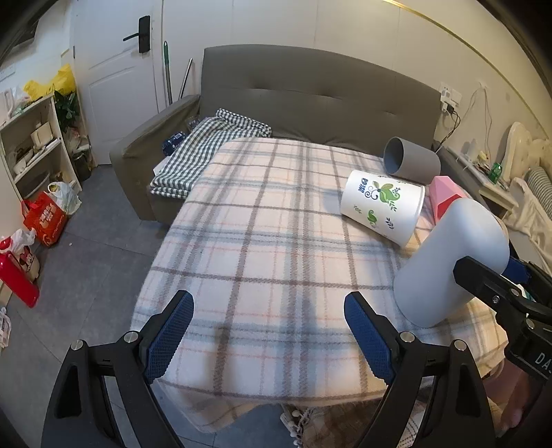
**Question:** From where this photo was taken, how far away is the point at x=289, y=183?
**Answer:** 0.266 m

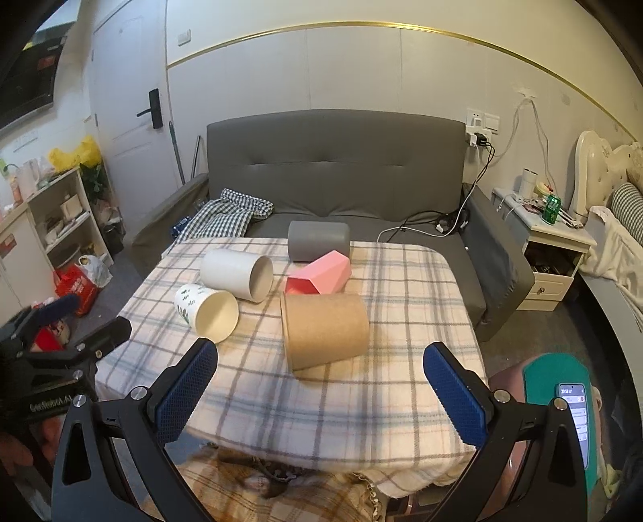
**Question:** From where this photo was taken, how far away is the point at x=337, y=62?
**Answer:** 0.751 m

